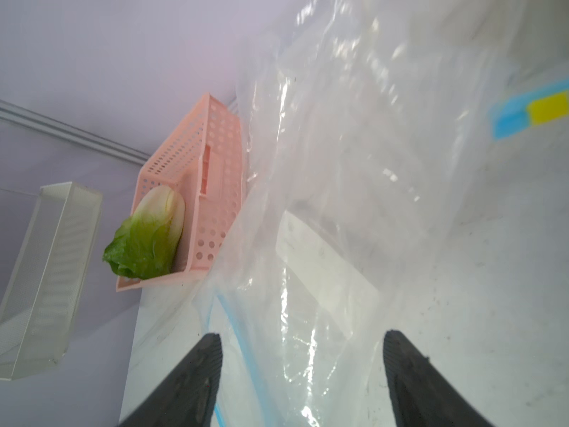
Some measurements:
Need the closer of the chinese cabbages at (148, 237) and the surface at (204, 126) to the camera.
surface at (204, 126)
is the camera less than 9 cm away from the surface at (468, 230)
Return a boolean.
false
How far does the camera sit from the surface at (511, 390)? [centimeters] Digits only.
13
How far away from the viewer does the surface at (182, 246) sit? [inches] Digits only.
20
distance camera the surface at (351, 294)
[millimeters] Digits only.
215
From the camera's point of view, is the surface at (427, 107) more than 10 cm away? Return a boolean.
true
